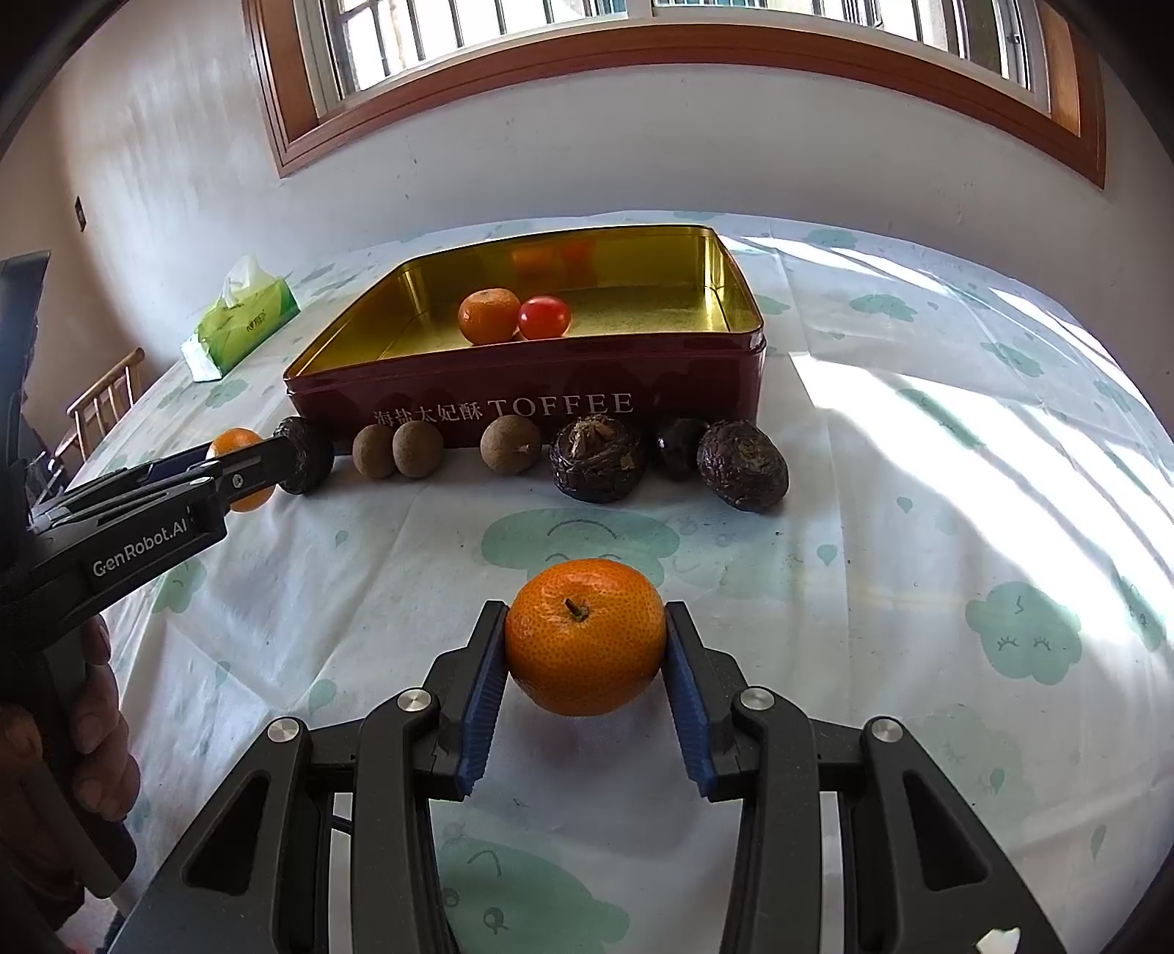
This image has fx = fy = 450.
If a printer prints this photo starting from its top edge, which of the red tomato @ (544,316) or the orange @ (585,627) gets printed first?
The red tomato.

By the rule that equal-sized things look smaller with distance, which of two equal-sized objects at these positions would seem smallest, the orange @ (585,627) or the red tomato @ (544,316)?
The red tomato.

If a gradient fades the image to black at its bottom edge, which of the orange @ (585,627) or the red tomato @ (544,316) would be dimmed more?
The orange.

